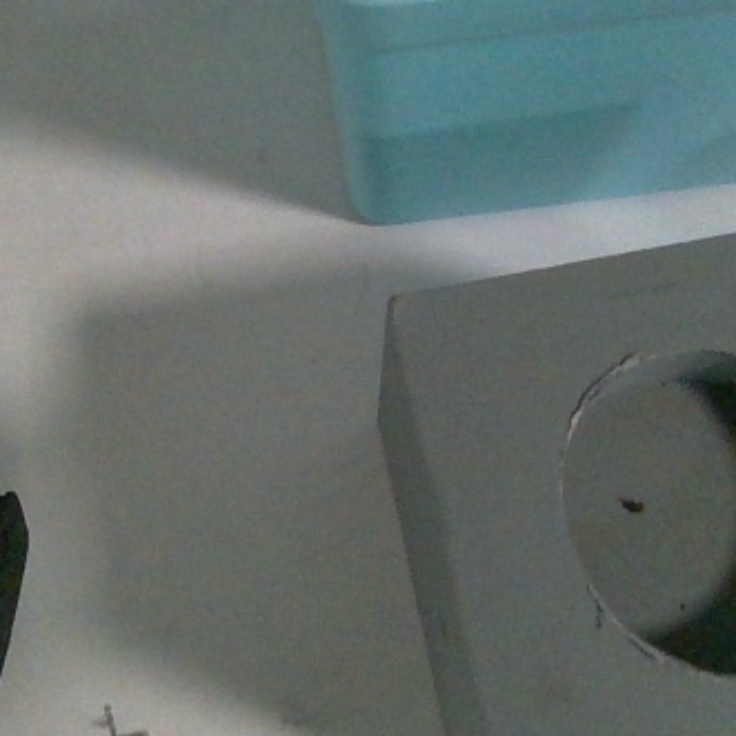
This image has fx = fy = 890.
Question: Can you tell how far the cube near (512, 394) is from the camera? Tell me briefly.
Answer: Somewhere near 144 mm.

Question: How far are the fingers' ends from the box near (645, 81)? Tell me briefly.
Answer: 127 mm away.

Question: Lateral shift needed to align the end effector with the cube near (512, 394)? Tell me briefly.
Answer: Roughly 28 mm to the right.

